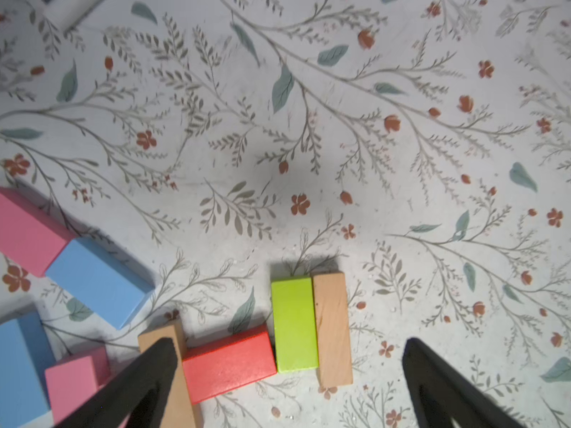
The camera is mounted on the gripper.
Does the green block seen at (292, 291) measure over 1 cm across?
yes
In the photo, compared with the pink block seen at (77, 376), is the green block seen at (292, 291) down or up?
up
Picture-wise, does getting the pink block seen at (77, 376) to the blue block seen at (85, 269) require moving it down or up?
up
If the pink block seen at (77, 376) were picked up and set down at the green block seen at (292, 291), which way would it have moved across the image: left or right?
right
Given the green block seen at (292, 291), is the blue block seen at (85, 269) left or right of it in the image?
left
